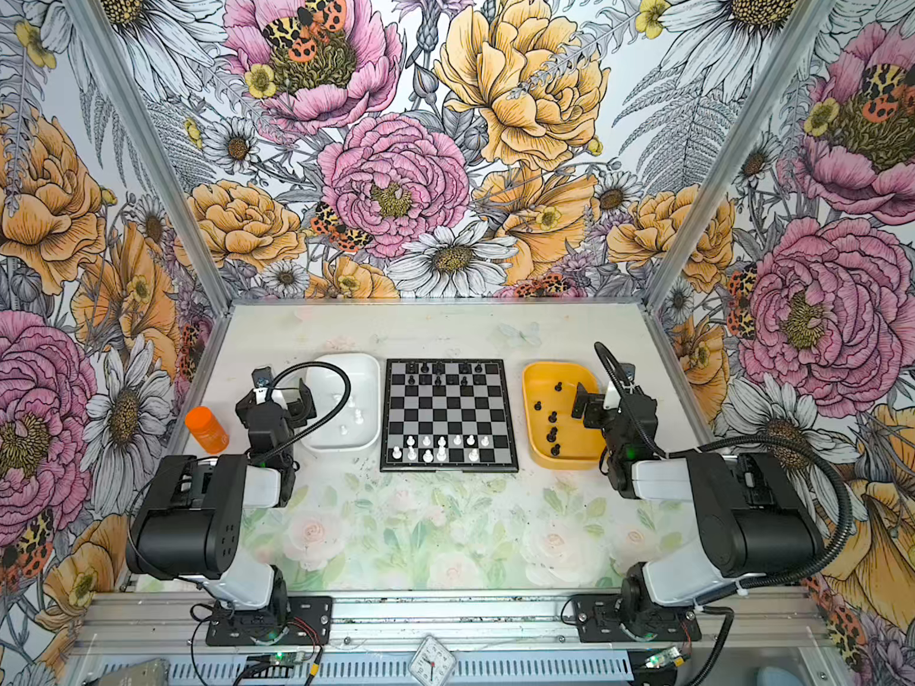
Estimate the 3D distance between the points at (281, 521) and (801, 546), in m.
0.78
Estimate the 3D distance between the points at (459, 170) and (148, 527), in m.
0.87
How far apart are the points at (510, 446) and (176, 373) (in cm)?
78.1
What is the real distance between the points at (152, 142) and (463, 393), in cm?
84.2
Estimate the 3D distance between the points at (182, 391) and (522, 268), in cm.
91.2
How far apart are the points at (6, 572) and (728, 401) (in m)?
1.31
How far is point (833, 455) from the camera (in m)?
0.74
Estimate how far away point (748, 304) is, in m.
0.93
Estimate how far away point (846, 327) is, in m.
0.72
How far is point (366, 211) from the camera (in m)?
1.07
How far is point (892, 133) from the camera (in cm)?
65.0
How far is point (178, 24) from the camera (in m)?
0.79
